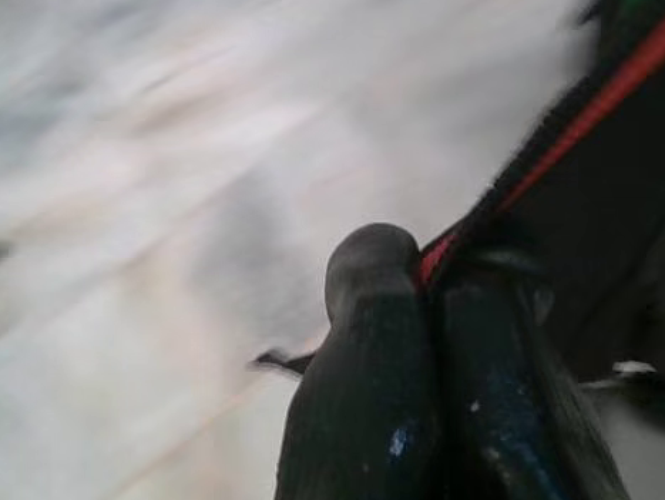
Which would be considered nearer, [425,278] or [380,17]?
[425,278]

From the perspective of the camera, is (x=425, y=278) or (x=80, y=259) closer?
(x=425, y=278)

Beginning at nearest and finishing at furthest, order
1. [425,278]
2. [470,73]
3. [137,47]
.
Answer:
[425,278]
[470,73]
[137,47]

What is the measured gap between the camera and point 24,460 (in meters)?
0.843

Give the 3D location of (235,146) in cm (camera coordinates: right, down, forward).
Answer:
(-13.6, -14.9, 83.0)

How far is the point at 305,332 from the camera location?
778 mm

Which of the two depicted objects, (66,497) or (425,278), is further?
(66,497)

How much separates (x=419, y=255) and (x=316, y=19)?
816mm

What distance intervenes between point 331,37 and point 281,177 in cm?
21.6

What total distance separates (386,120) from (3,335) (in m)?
0.636

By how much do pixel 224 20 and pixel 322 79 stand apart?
183mm

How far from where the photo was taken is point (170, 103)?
86.0cm

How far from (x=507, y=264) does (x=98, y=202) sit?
2.848 feet

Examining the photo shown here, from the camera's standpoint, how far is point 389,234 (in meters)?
0.091

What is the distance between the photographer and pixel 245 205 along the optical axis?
0.816 m

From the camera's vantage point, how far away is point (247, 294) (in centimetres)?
80.0

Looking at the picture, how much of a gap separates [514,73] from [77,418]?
0.773 meters

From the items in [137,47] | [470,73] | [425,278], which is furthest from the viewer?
[137,47]

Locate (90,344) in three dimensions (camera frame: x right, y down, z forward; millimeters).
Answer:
(-340, 133, 838)

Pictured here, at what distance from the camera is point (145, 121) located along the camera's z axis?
34.01 inches

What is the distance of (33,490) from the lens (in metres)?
0.837

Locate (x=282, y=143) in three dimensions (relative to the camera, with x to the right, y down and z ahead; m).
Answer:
(-0.068, -0.151, 0.816)

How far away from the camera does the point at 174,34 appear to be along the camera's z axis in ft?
2.868
